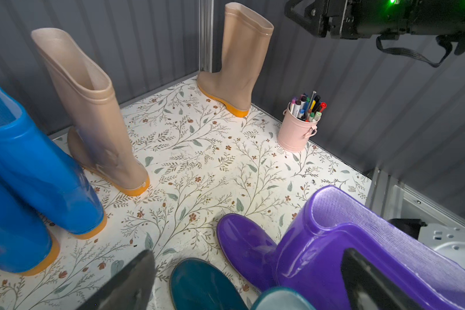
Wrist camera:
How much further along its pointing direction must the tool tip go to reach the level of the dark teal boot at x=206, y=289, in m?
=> 0.112 m
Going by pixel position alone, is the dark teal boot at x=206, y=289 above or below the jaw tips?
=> below
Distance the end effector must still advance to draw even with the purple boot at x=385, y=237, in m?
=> 0.059 m
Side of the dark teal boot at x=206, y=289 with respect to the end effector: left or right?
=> left
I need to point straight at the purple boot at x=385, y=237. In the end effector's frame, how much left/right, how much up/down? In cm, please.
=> 12.5 cm right; 5.8 cm down
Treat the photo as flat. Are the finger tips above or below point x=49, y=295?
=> above
